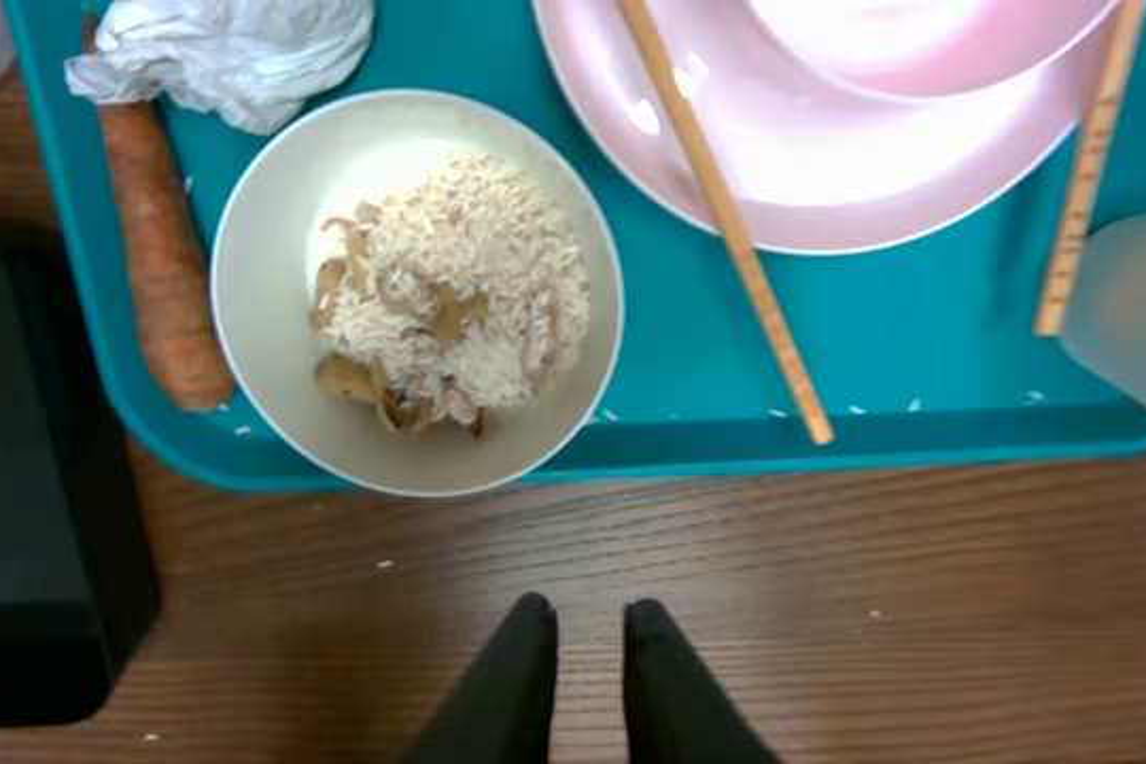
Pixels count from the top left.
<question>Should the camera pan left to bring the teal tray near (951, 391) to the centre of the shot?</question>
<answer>no</answer>
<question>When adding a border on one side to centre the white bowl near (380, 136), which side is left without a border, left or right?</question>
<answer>right</answer>
